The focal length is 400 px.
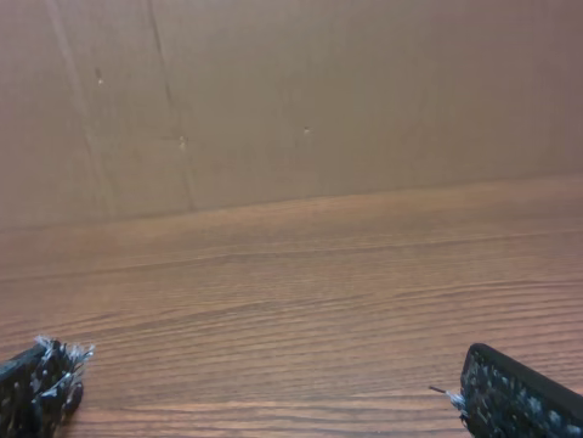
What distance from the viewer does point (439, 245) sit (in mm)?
473

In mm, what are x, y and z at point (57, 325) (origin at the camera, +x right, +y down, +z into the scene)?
(-251, 114, 408)

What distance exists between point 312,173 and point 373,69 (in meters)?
0.173

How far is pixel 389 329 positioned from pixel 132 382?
0.228m

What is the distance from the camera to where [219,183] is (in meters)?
0.629

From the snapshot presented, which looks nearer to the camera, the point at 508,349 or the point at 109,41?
the point at 508,349

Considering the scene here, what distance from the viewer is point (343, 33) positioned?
1.759ft

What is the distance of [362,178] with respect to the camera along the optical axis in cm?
62.7

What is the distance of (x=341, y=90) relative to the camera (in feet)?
1.868

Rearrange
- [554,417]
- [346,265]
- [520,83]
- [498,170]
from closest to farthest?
[554,417] → [346,265] → [520,83] → [498,170]

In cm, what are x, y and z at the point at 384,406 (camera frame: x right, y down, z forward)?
(6.7, 13.6, 28.8)

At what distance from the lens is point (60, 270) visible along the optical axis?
1.681 feet

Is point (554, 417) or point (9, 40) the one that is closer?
point (554, 417)

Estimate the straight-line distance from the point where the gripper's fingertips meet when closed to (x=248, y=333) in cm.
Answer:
28.7

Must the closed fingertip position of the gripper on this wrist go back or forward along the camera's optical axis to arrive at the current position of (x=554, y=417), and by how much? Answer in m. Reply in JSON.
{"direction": "back", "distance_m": 0.028}

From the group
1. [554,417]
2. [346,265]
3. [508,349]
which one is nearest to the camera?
[554,417]

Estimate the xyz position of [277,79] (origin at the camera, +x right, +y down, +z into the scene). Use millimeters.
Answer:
(-21, -199, 562)

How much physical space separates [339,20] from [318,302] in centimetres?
37.5

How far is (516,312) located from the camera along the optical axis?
36.0 centimetres

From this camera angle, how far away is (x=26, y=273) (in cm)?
51.9

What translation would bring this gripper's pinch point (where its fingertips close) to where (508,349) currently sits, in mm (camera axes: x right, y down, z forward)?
(178, 70, 228)

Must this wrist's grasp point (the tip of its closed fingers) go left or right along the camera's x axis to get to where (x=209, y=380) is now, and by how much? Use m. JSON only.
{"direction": "left", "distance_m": 0.064}

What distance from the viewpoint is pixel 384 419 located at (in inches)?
10.98

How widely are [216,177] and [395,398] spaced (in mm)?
434

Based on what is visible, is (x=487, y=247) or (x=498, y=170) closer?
(x=487, y=247)

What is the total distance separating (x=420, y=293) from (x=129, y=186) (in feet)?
1.561

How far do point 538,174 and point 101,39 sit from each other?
67.8cm
